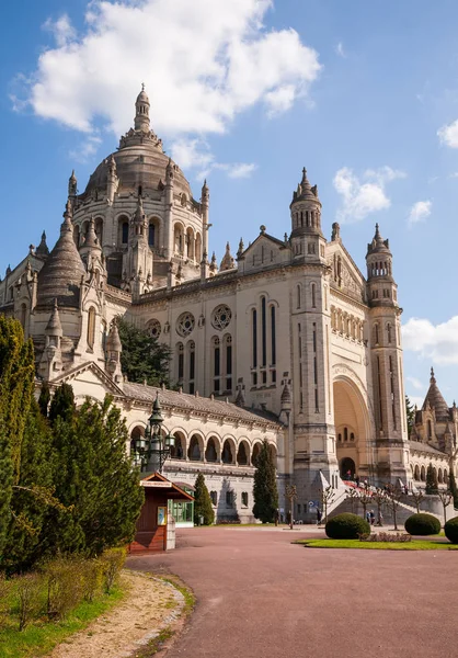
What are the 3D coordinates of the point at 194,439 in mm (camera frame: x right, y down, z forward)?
(-2673, 8528, 53188)

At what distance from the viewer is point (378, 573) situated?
20.5 metres

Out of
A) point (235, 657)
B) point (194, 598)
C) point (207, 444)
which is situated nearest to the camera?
point (235, 657)

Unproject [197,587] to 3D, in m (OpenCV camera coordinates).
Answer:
(-0.84, 6.94, 18.48)

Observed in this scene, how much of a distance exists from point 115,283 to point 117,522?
192 feet

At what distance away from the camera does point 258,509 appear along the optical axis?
53.0 meters

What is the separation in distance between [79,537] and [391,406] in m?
59.1

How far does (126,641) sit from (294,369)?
4981cm

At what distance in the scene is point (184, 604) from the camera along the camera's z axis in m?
15.8

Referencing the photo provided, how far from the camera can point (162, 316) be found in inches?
2842

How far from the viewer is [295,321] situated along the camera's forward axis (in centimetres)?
6256

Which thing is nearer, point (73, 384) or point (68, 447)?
point (68, 447)

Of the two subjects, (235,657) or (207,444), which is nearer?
(235,657)

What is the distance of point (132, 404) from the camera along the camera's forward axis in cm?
4594

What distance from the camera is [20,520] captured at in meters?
15.5

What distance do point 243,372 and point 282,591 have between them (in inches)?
1876

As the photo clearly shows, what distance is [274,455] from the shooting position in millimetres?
58938

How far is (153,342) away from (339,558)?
4546 cm

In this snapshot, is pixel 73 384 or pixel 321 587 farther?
pixel 73 384

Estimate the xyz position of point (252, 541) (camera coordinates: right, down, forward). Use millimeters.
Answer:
(1151, 10361, 33562)

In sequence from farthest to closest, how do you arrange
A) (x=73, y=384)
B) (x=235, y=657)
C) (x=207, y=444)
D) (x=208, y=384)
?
(x=208, y=384), (x=207, y=444), (x=73, y=384), (x=235, y=657)

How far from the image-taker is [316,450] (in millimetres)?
59188

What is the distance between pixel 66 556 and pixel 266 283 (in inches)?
1939
